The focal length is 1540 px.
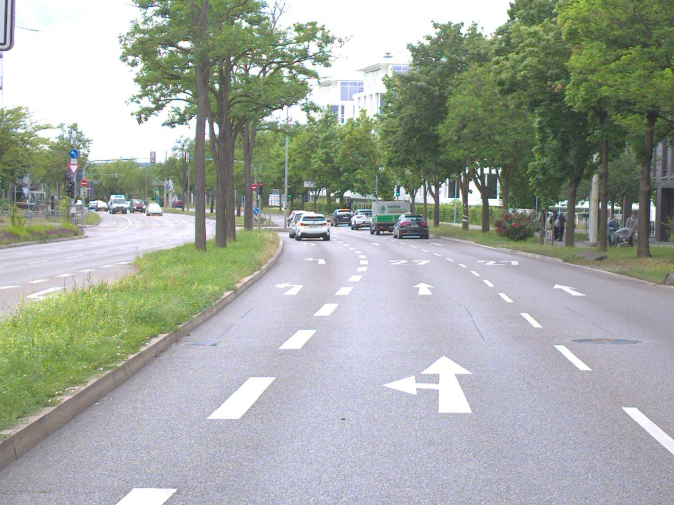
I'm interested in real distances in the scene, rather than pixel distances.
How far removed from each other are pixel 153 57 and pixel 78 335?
3877 centimetres

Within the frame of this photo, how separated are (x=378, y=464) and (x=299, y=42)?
42.4 m

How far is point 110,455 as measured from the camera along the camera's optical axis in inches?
396

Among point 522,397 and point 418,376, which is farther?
point 418,376

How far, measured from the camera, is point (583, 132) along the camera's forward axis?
5902 centimetres

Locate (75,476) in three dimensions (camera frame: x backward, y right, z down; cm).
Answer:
(-933, -158, 134)

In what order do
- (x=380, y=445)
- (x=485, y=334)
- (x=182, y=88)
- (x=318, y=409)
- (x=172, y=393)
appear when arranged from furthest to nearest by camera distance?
(x=182, y=88) > (x=485, y=334) > (x=172, y=393) > (x=318, y=409) > (x=380, y=445)

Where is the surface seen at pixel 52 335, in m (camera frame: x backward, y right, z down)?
(-15.02, -2.77, 0.80)

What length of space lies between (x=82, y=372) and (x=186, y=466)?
358 cm

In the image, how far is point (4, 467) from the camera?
9185 mm

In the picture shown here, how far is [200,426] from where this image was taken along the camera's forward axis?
11595 millimetres

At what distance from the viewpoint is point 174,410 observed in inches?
488

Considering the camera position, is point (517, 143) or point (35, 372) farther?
point (517, 143)

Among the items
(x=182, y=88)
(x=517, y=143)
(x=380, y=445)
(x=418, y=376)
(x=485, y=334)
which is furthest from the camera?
(x=517, y=143)

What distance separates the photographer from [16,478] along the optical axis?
361 inches

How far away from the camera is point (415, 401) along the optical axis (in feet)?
42.6

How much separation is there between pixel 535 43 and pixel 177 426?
1688 inches

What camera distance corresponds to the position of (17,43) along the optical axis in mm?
11541

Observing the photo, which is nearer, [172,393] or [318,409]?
[318,409]

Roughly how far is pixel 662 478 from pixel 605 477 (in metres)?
0.33

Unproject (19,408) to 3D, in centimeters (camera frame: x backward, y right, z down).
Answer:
(-1087, -223, 109)

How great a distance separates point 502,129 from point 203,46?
2364cm

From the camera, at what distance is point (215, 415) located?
11941 millimetres
